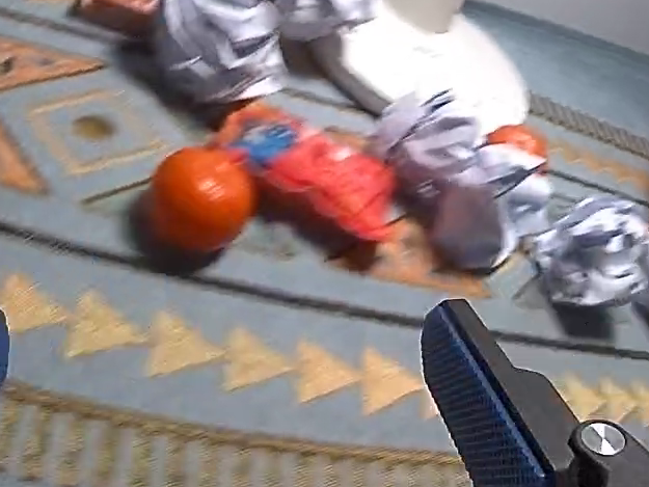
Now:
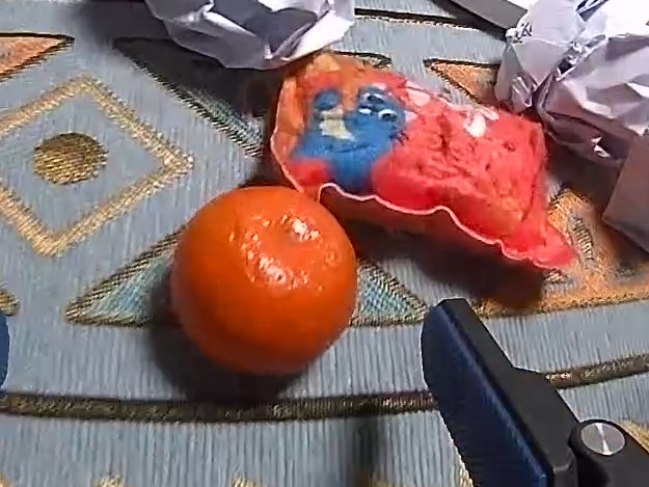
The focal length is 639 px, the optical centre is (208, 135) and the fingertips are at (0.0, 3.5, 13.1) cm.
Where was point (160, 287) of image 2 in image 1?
[139, 201]
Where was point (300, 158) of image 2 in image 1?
[231, 149]
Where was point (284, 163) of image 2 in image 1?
[222, 146]
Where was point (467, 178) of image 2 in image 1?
[329, 177]
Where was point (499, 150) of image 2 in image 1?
[353, 169]
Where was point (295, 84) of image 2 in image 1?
[237, 114]
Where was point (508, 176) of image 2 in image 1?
[356, 183]
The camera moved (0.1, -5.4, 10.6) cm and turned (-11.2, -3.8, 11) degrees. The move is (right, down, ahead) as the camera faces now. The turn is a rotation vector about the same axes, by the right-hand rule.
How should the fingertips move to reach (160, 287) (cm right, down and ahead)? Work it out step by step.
Same point in image 1: (139, 201)
Lens distortion: small
Without the rotation = (139, 201) rotated by (11.2, 3.8, -11) degrees = (183, 84)
Shift in y = 84 - 287 = -203 px
Pixels from centre = 84 - 135 = -51 px
Depth = (focal length * move down - pixels from centre * move ahead) / shift = (639 * (-5.4) - (-51) * 10.6) / (-203) = (-3450.6 - (-540.6)) / (-203) = -2910 / (-203) = 14.3 cm
Right of the camera = (x - centre x) * depth / focal length = (160 - 208) * 14.3 / 639 = -1.1 cm
Down from the camera = (y - centre y) * depth / focal length = (287 - 135) * 14.3 / 639 = 3.4 cm
From the fingertips = (right, down, depth) - fingertips = (-1.1, 3.4, 14.3) - (0.0, 3.5, 13.1) = (-1.1, -0.1, 1.2) cm
If I closed now, would that point be between the fingertips? maybe
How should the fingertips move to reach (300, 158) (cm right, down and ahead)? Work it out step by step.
Same point in image 1: (231, 149)
Lens distortion: small
Without the rotation = (231, 149) rotated by (11.2, 3.8, -11) degrees = (264, 15)
Shift in y = 15 - 158 = -143 px
Pixels from centre = 15 - 135 = -120 px
Depth = (focal length * move down - pixels from centre * move ahead) / shift = (639 * (-5.4) - (-120) * 10.6) / (-143) = (-3450.6 - (-1272)) / (-143) = -2178.6 / (-143) = 15.2 cm
Right of the camera = (x - centre x) * depth / focal length = (300 - 208) * 15.2 / 639 = 2.2 cm
Down from the camera = (y - centre y) * depth / focal length = (158 - 135) * 15.2 / 639 = 0.5 cm
From the fingertips = (right, down, depth) - fingertips = (2.2, 0.5, 15.2) - (0.0, 3.5, 13.1) = (2.2, -3.0, 2.1) cm
If I closed now, would that point be between the fingertips? no
